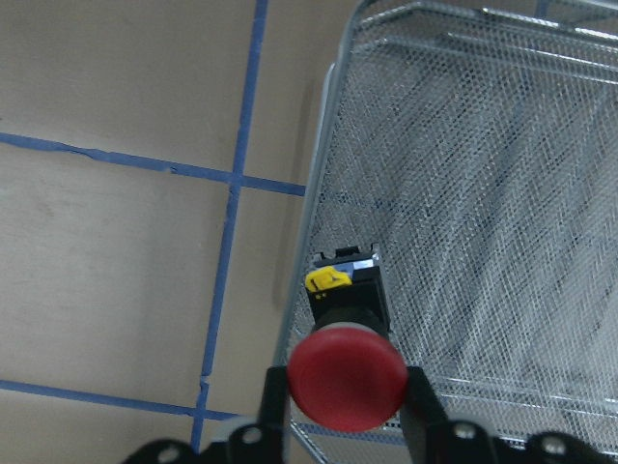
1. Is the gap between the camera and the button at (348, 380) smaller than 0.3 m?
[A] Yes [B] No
A
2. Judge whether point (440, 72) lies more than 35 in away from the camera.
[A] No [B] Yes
A
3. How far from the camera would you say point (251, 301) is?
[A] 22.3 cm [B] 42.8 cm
B
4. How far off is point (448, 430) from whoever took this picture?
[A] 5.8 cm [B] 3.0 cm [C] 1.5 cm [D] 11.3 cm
D
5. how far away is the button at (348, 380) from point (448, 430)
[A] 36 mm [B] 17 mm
A
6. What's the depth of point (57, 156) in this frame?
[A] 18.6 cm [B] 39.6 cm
B
